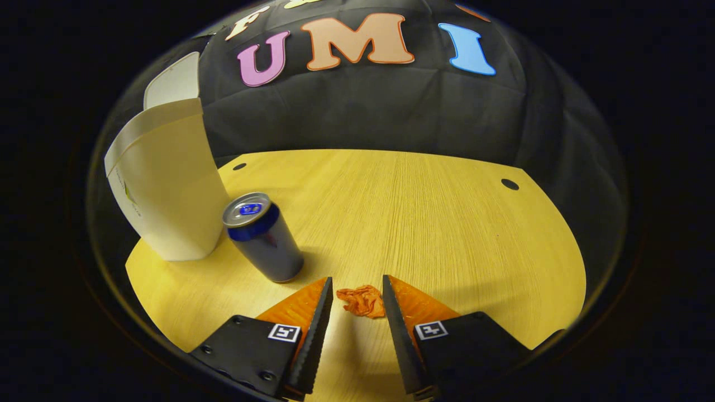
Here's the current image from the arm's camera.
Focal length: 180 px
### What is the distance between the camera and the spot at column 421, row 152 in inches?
about 20.1 in

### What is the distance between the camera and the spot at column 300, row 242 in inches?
about 9.2 in

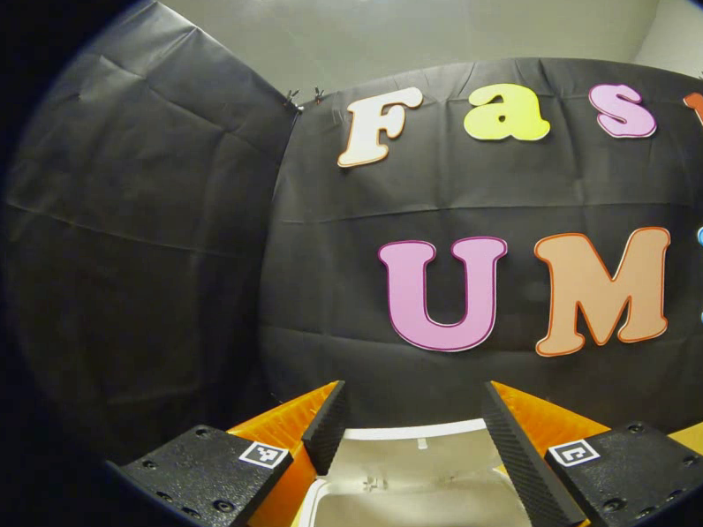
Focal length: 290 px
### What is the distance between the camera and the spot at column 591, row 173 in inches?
about 15.6 in

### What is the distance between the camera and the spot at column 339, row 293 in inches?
about 27.7 in

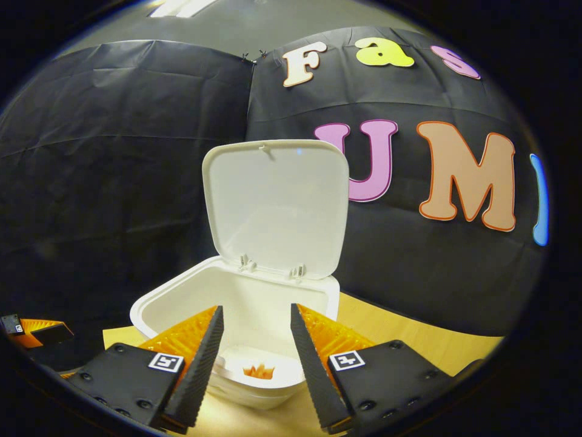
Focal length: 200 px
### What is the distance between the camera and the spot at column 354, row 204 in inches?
about 24.0 in

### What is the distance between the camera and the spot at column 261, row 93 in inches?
about 34.8 in

